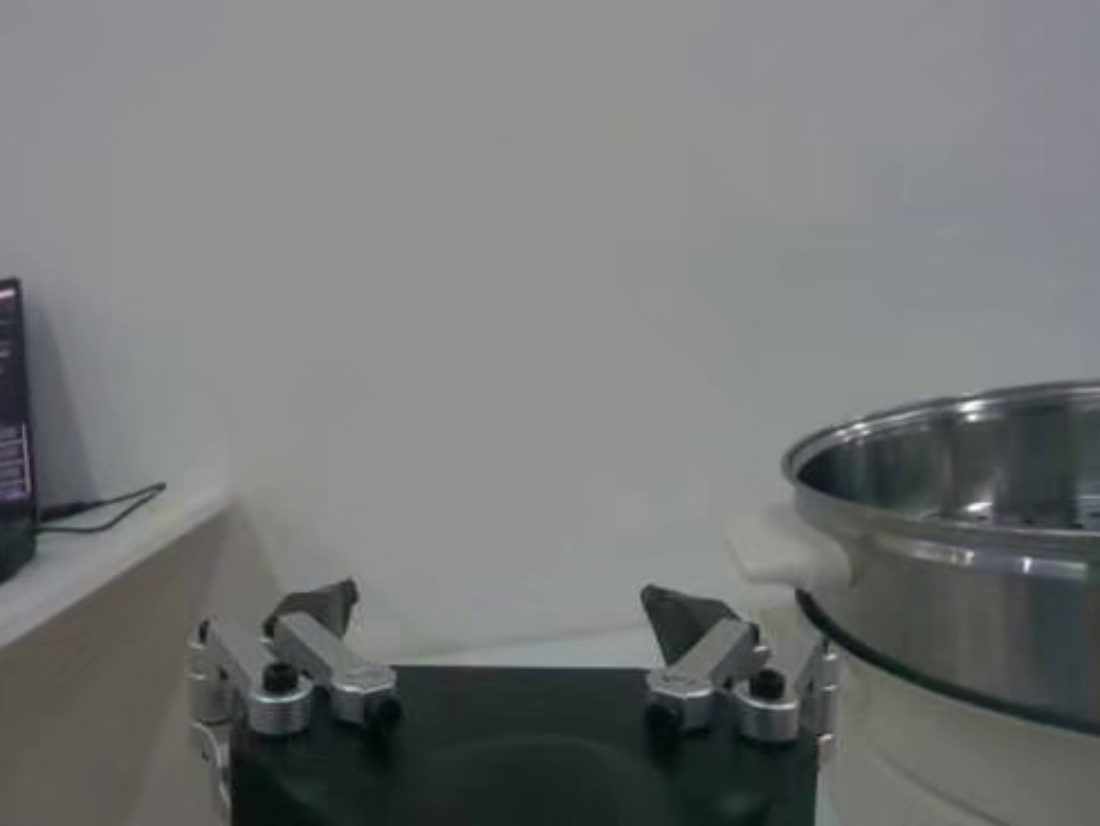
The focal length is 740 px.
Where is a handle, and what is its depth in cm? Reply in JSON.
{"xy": [782, 551], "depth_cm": 35.5}
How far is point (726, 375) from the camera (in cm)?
68.4
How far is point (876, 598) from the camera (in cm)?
32.0
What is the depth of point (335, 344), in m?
0.741
